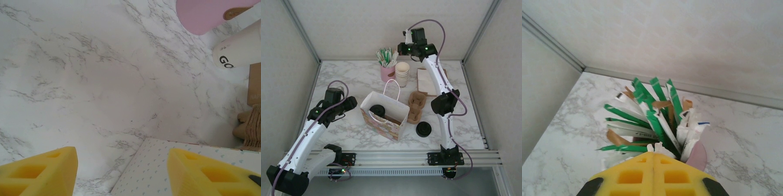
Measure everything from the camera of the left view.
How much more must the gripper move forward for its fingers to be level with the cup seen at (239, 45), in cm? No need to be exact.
28
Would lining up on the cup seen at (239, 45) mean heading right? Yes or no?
Yes
